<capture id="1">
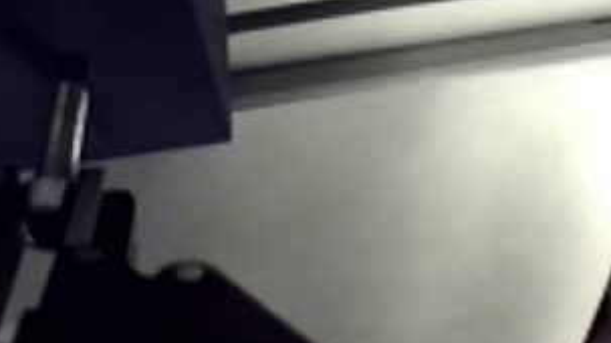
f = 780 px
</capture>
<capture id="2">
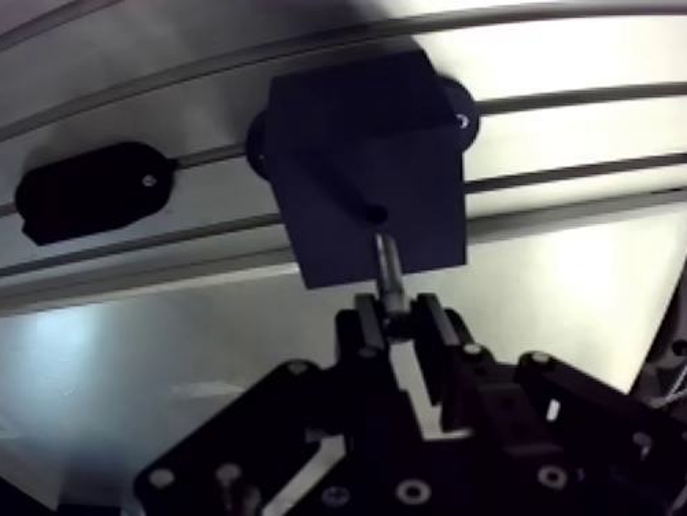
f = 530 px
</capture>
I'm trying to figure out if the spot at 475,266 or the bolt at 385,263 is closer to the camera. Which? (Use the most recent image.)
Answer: the bolt at 385,263
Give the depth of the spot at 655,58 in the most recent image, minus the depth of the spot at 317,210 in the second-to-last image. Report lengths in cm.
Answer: -12 centimetres
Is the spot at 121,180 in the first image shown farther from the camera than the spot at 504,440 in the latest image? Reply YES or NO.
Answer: YES
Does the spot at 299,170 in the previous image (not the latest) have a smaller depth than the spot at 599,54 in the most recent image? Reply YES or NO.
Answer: NO
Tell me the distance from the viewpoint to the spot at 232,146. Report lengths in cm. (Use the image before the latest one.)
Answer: 31 centimetres
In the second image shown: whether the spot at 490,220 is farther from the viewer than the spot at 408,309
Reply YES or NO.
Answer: YES
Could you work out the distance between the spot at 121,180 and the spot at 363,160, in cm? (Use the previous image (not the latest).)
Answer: 10 centimetres
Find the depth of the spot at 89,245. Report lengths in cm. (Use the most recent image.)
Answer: 31 centimetres
